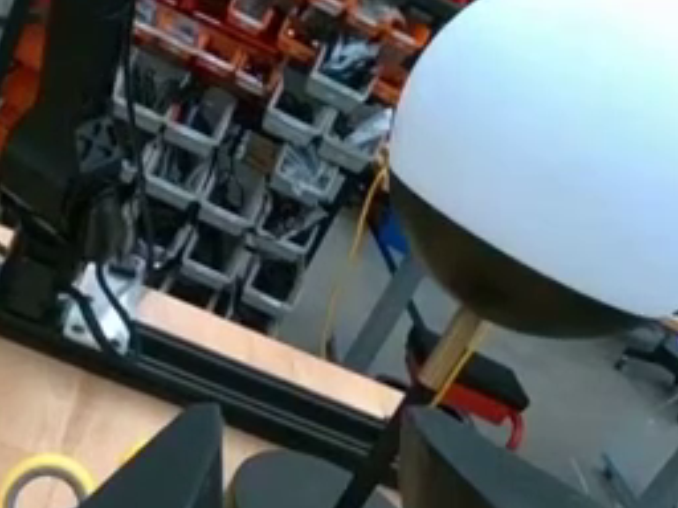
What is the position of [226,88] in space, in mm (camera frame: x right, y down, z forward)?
(-295, -422, 2187)

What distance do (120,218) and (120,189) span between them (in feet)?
0.07

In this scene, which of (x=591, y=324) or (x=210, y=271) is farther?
(x=210, y=271)

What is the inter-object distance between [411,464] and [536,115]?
0.35 metres

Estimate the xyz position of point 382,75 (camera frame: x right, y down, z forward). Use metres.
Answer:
(0.101, -0.454, 2.233)

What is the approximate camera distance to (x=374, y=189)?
93.10 inches

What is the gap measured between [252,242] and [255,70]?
44.6 cm

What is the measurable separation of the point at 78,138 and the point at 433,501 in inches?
19.68

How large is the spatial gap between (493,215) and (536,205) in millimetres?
20

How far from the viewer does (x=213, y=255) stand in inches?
91.16

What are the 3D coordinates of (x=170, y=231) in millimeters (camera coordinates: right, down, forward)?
(-453, -60, 2244)

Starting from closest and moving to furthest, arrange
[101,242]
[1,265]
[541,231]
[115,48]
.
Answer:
[541,231] → [115,48] → [101,242] → [1,265]

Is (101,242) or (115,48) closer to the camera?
(115,48)

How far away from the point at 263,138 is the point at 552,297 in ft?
6.11

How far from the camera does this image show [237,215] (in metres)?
2.25

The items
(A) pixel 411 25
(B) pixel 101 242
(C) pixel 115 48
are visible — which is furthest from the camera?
(A) pixel 411 25

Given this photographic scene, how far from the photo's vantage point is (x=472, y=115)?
1.439 ft

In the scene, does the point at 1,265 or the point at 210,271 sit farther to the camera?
the point at 210,271

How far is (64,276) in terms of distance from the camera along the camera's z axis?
609mm

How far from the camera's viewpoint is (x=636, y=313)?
44.1 centimetres

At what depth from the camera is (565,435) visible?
11.477 feet

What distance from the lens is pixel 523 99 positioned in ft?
1.41

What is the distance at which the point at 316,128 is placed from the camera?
2.21 m
